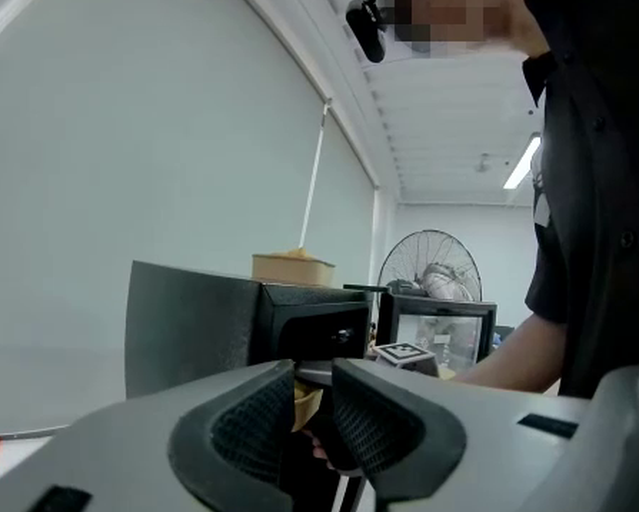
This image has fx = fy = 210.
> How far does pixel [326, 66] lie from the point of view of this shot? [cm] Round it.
127 centimetres from the camera.
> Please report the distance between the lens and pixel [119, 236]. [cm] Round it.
Around 53 centimetres.
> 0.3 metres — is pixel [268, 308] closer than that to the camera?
yes
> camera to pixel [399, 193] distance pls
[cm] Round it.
348 centimetres from the camera.
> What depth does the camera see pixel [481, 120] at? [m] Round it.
1.73 metres or so.
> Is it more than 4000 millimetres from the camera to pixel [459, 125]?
no
